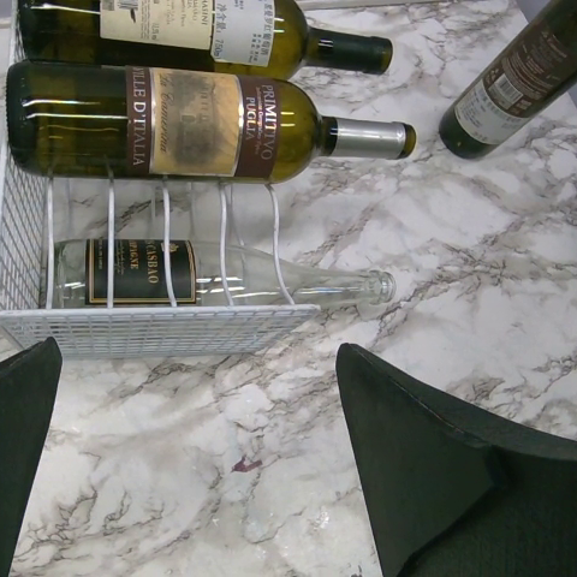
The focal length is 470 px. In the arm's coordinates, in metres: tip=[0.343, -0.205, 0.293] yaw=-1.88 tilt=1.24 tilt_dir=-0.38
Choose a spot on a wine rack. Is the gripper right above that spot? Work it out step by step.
Wine rack: at (112, 331)
Where the gripper would land: (144, 428)
Gap right in the picture ~ -0.030 m
Gap up in the picture ~ 0.052 m
Picture right, in the arm's axes = (cos(yaw), sin(yaw)) = (cos(-1.88), sin(-1.88)) = (-0.304, -0.953)
Picture up, in the arm's axes = (-sin(yaw), cos(yaw)) = (0.953, -0.304)
Move = gap right * picture right + gap up * picture up = -0.030 * (-0.304, -0.953) + 0.052 * (0.953, -0.304) = (0.059, 0.013) m
New position = tip + move = (0.343, -0.205) + (0.059, 0.013) = (0.402, -0.192) m
Length of the move = sqrt(0.059**2 + 0.013**2) = 0.060 m
Lined up (within 0.02 m)? 0.060 >= 0.02, so no
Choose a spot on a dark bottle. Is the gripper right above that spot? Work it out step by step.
Dark bottle: at (235, 36)
Where the gripper would land: (144, 428)
Gap right in the picture ~ 0.041 m
Gap up in the picture ~ 0.259 m
Picture right, in the arm's axes = (cos(yaw), sin(yaw)) = (cos(-1.88), sin(-1.88)) = (-0.304, -0.953)
Picture up, in the arm's axes = (-sin(yaw), cos(yaw)) = (0.953, -0.304)
Move = gap right * picture right + gap up * picture up = 0.041 * (-0.304, -0.953) + 0.259 * (0.953, -0.304) = (0.234, -0.118) m
New position = tip + move = (0.343, -0.205) + (0.234, -0.118) = (0.577, -0.323) m
Length of the move = sqrt(0.234**2 + (-0.118)**2) = 0.262 m
Lined up (within 0.02 m)? 0.262 >= 0.02, so no
